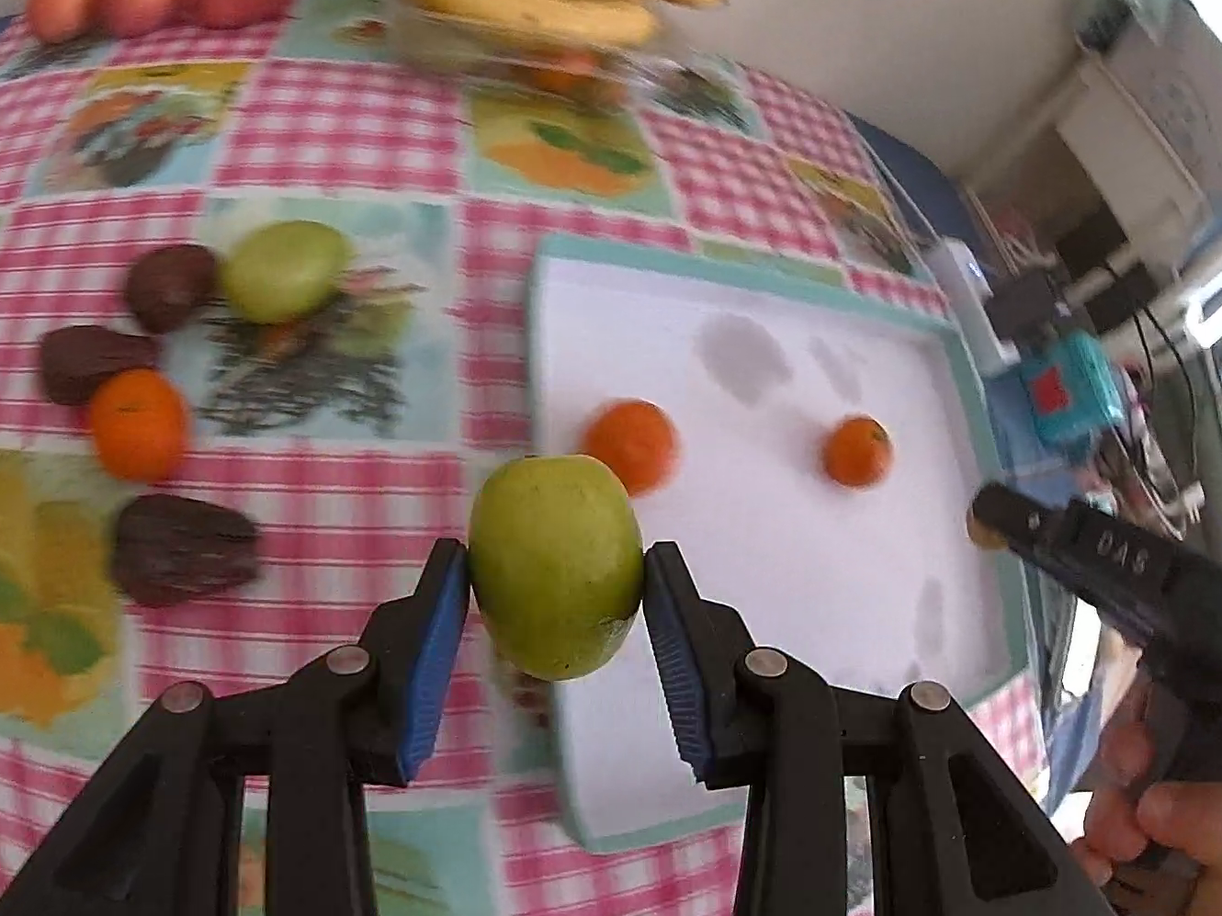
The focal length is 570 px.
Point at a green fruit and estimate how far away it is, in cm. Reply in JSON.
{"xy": [551, 527], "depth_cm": 9.8}
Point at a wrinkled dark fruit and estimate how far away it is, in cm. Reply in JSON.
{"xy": [179, 548], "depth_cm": 13.1}
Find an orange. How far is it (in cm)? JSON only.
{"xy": [138, 411], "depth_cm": 13.8}
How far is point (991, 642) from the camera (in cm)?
23.0
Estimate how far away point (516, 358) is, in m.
0.22
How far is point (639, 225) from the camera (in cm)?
26.0
